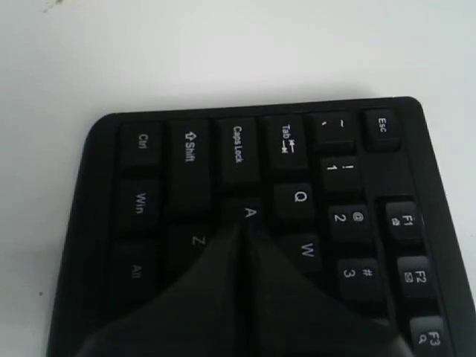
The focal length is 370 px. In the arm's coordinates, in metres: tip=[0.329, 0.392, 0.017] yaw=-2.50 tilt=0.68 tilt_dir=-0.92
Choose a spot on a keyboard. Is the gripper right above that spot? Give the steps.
Keyboard: at (339, 176)
Going straight down, the gripper lands at: (240, 269)
Gap right in the image ≈ 0.037 m
Gap up in the image ≈ 0.034 m
Image right, in the arm's axes = (cos(yaw), sin(yaw)) = (cos(-2.50), sin(-2.50)) = (-0.801, -0.598)
Image up, in the arm's axes = (-sin(yaw), cos(yaw)) = (0.598, -0.801)
Move = gap right × image right + gap up × image up = 0.037 × (-0.801, -0.598) + 0.034 × (0.598, -0.801) = (-0.009, -0.049) m
Goal = tip + move = (0.329, 0.392) + (-0.009, -0.049) = (0.320, 0.343) m
Distance to move = √((-0.009)² + (-0.049)²) = 0.050 m
Lined up (within 0.02 m)? 0.050 ≥ 0.02, so no
